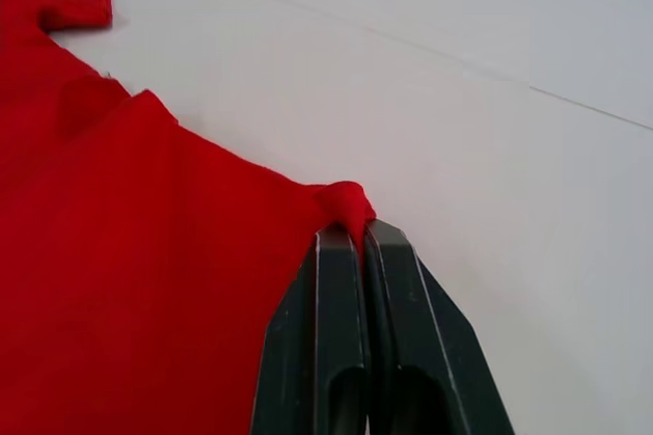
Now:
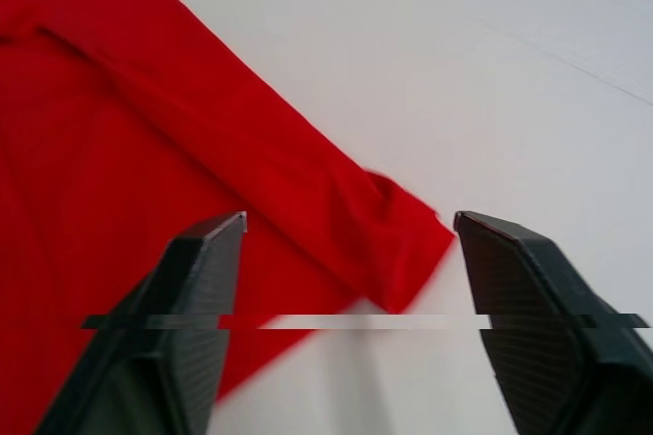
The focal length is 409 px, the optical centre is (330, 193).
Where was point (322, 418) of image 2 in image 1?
out of view
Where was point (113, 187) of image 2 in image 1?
out of view
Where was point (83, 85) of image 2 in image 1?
out of view
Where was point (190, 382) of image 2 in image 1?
on the gripper
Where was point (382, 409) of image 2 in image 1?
out of view
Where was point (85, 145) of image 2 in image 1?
out of view
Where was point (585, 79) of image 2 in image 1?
[559, 117]
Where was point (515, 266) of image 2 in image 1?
on the gripper
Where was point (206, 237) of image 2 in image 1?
on the gripper
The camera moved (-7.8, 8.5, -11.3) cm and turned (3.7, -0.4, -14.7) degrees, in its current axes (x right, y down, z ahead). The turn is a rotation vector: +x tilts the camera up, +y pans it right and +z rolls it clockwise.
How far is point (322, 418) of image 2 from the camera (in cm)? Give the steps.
Match in image 1: out of view, so can't triangulate
Estimated depth ≈ 13.2 cm
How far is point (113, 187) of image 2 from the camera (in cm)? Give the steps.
Match in image 1: out of view, so can't triangulate
Estimated depth ≈ 18.6 cm
